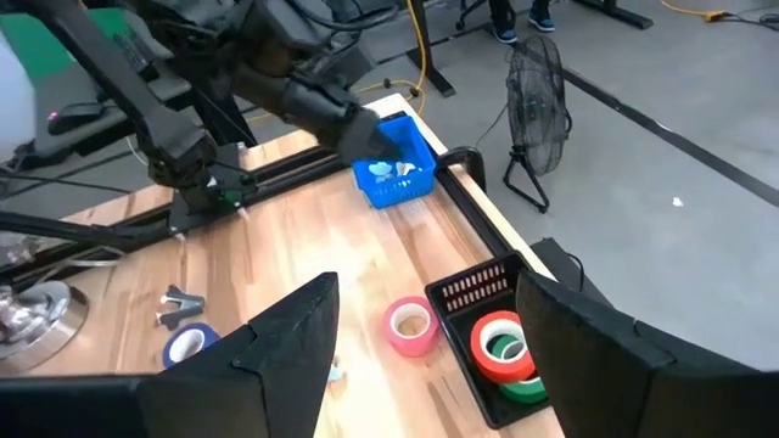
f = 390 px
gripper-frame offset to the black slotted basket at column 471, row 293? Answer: 0.075 meters to the right, then 0.178 meters down, then 0.287 meters forward
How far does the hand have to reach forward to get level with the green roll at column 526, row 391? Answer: Approx. 0.178 meters
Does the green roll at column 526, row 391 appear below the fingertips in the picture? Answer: Yes
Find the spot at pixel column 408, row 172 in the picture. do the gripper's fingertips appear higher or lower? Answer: Lower
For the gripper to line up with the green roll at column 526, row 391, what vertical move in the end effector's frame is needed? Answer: 0.213 meters down
